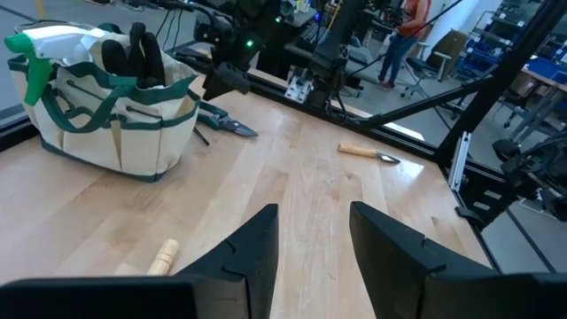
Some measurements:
For a straight-on approach to the pale wooden tool handle at pixel (162, 262), what lateral and vertical repositioning does the gripper need first?
A) 13.4 cm left / 13.6 cm down
B) 13.4 cm left / 13.6 cm up
C) 13.4 cm right / 13.6 cm down
D) 13.4 cm right / 13.6 cm up
A
How far up or down in the gripper frame must the TCP shift to be aligned with the green spray bottle?
A) 7.0 cm up
B) 7.0 cm down
A
The green spray bottle is how far from the camera?
A) 27.7 cm
B) 52.3 cm
A
To get my fingers lined up with the green spray bottle, which way and how far do I move sideways?
A) 22.9 cm right
B) 22.9 cm left
B
How far in the gripper's pointing direction does the pale wooden tool handle at pixel (162, 262) lie beyond the fingertips?
A) 60.5 cm
B) 22.5 cm
C) 13.7 cm
D) 36.9 cm
C
